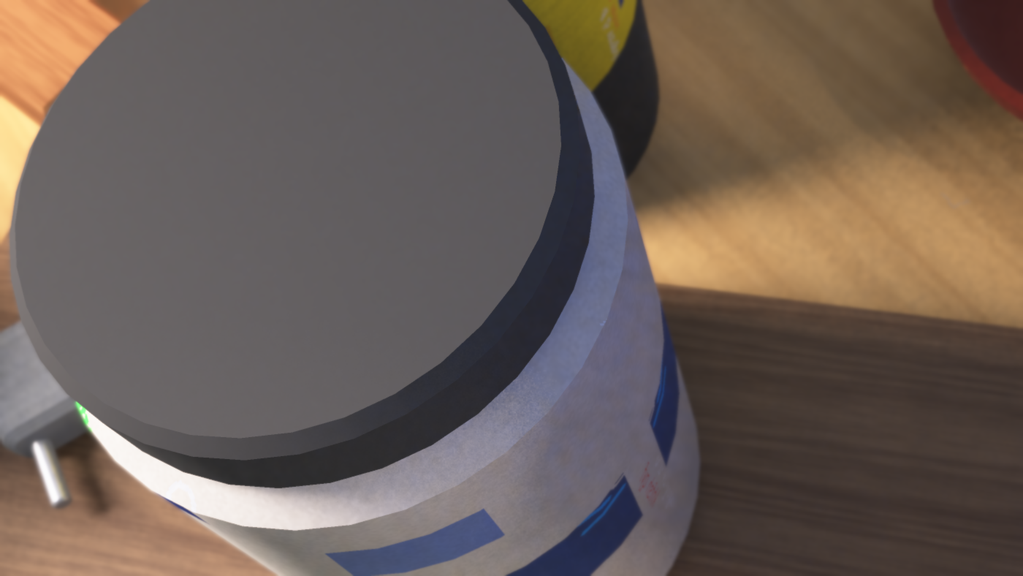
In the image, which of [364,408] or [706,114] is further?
[706,114]

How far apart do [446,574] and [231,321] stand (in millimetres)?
56

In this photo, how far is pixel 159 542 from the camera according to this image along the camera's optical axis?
29.8 cm

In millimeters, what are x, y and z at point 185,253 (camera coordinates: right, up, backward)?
(-41, 4, -173)

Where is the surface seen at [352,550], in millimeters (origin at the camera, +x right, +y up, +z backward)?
(-21, -35, -184)

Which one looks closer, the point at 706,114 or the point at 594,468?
the point at 594,468

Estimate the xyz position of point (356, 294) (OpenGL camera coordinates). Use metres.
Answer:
(-0.018, -0.001, -0.165)

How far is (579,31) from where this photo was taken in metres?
0.262

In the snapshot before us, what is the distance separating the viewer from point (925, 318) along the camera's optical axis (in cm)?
28.3

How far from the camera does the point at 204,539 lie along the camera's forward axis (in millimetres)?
296

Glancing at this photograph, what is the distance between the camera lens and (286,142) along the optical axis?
17.7 centimetres

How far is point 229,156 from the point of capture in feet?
0.583

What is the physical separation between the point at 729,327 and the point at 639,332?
3.87 inches

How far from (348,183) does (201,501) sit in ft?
0.150

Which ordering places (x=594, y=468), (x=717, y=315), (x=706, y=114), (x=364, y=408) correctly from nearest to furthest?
(x=364, y=408), (x=594, y=468), (x=717, y=315), (x=706, y=114)

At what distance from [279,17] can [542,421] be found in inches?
2.55

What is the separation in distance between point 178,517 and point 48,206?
13.4cm

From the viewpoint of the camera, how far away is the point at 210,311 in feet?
0.552

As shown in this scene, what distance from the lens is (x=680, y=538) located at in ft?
0.868

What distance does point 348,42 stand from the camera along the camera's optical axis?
7.15 inches

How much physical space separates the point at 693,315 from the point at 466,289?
0.458 feet

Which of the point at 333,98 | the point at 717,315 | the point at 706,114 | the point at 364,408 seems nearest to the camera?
the point at 364,408

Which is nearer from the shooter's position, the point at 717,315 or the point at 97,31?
the point at 717,315
